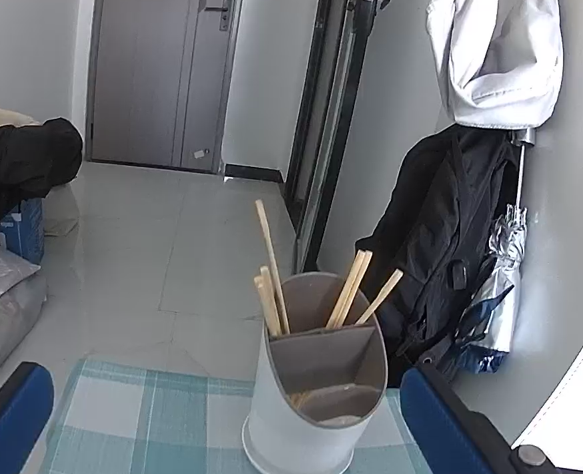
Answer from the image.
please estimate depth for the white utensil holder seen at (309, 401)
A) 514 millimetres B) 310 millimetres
B
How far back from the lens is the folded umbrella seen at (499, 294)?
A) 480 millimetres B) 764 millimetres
A
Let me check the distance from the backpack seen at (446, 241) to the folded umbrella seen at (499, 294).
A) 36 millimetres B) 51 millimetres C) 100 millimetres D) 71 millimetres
C
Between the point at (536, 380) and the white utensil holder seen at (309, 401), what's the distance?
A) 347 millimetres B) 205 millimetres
A
